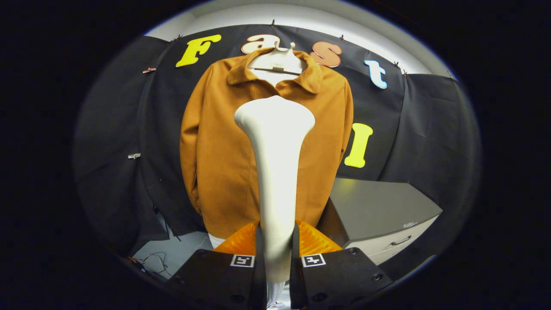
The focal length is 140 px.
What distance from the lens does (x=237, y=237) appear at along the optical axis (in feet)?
0.317

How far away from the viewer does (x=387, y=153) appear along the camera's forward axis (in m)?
0.805

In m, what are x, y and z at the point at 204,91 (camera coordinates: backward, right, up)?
(-0.278, -0.188, 0.202)

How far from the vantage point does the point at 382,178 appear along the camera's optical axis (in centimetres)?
86.8

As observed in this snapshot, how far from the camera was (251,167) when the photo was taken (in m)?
0.331

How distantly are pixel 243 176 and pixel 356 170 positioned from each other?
0.787m

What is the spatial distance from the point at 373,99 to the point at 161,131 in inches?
53.01

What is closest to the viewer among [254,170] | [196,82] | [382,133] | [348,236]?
[348,236]

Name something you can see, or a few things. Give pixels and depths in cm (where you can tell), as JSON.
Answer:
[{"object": "white hanger", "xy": [278, 63]}, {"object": "grey cabinet", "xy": [379, 206], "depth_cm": 29.5}, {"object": "black cloth wall", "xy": [116, 128]}, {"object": "white garment steamer", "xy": [275, 172], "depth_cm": 11.1}, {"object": "brown jacket", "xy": [224, 159], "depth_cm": 32.2}]

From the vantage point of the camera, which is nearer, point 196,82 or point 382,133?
point 196,82

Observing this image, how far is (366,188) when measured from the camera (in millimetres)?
400

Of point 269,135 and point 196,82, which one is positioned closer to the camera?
point 269,135

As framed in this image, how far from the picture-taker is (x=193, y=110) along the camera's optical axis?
0.929 ft

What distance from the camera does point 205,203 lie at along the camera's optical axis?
1.072 ft

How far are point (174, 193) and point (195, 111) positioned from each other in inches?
32.16

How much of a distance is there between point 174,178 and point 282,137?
3.026ft

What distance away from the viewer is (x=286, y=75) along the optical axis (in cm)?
28.2

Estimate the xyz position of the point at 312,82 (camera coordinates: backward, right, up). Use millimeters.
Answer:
(-276, 77, 211)
